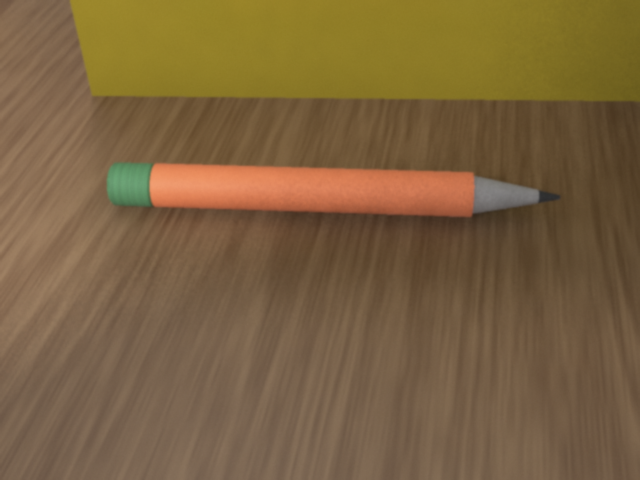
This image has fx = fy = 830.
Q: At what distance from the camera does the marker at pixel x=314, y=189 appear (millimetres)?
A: The camera is 262 millimetres from the marker at pixel x=314, y=189.
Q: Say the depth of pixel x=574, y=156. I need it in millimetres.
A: Around 292 millimetres.
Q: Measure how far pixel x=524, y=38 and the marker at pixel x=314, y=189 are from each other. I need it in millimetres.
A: ~105 millimetres
